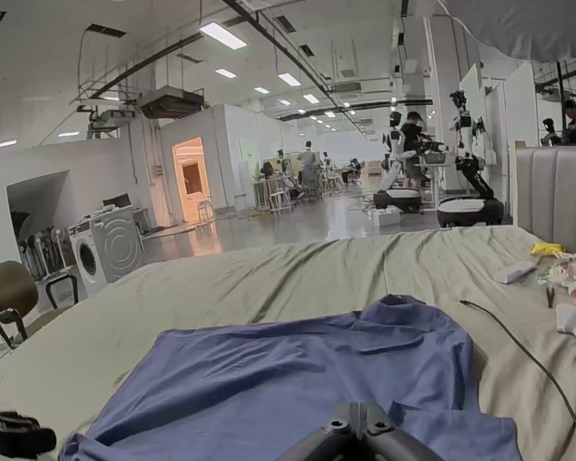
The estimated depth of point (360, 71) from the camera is 7.1 m.
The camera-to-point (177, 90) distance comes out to 6.5 m.
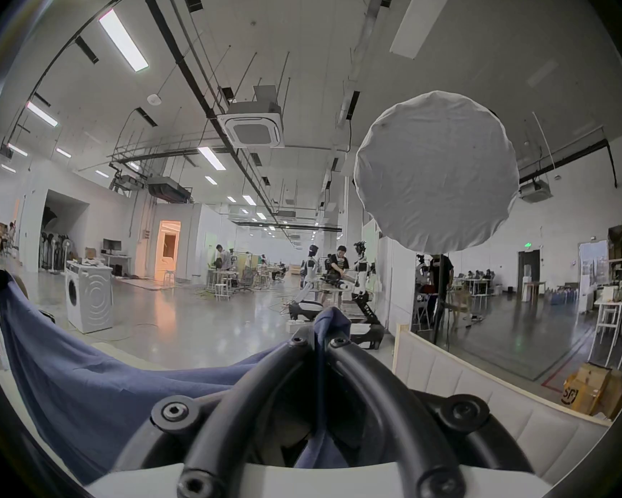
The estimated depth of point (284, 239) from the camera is 6.9 m.
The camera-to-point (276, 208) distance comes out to 7.6 m.
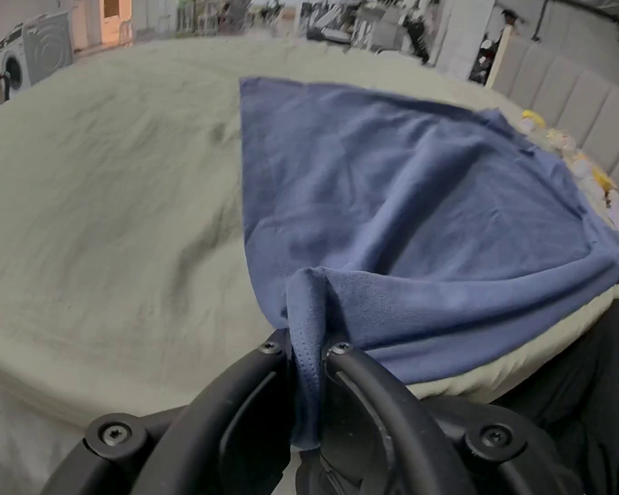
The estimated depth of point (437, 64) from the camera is 2.6 m.
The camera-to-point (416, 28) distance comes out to 1.9 m.
